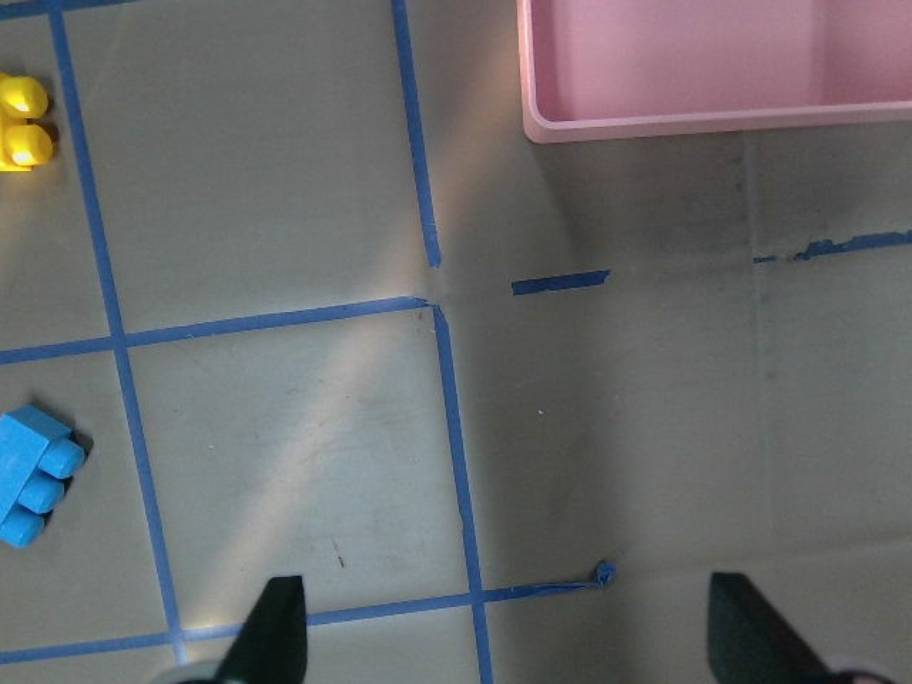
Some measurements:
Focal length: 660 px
If we only count the gripper's forward direction, how far is the blue block from the fingertips? A rough figure will do. 31 cm
Tell me the sideways distance I'd have to cover to line up with the blue block. A rough figure will do. 32 cm to the left
